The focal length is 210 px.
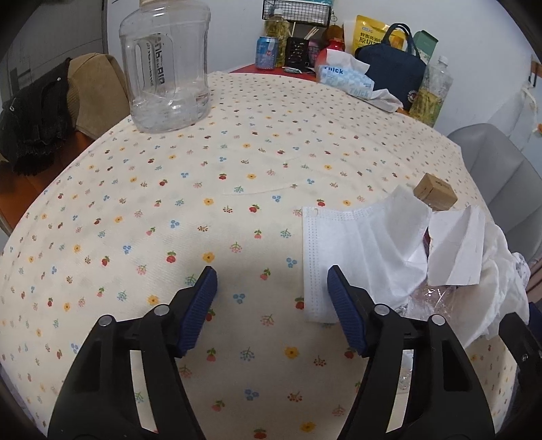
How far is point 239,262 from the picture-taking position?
0.432 ft

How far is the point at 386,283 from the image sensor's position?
3.84 inches

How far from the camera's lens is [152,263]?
122mm

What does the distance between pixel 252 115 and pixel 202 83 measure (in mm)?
87

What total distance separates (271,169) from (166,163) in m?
0.107

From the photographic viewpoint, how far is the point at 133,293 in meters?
0.106

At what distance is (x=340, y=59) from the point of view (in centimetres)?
38.7

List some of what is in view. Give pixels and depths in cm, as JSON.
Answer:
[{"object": "white face mask", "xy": [352, 250], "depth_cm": 13.5}]

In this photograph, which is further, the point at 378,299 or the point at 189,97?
the point at 189,97

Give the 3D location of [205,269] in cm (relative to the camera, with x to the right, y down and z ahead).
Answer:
(-3.6, 2.9, 10.9)

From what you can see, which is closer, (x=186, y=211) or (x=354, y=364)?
(x=354, y=364)

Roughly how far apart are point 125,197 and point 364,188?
0.753ft

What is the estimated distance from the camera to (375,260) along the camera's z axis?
116 mm

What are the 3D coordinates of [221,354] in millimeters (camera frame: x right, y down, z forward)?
(-27, 75, 93)

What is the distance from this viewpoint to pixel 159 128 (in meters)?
0.224

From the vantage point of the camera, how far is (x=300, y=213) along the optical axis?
163mm

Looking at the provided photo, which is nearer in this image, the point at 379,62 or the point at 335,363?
the point at 335,363

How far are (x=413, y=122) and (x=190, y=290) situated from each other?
0.559m
